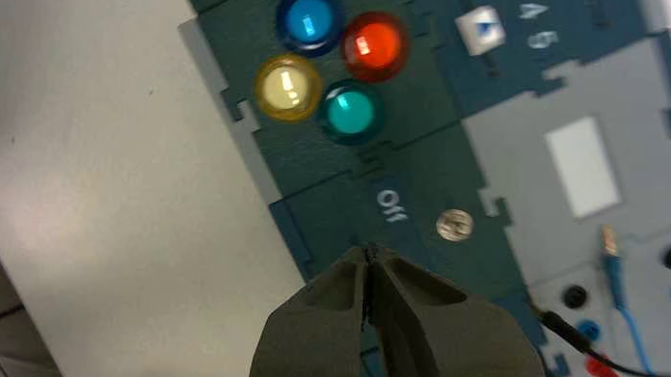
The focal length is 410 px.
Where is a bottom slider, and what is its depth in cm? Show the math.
Location: (479, 31)
Edge pixels: (472, 10), (490, 49)
Span in pixels = sqrt((490 - 472)^2 + (49 - 10)^2) = 43 px
Physical span ≈ 1.9 cm
Distance = focal length * physical span / span in pixels = 410 * 1.9 / 43 = 18.1 cm
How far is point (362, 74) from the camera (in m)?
0.197
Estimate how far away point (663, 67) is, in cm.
19.9
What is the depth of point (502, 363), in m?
0.071
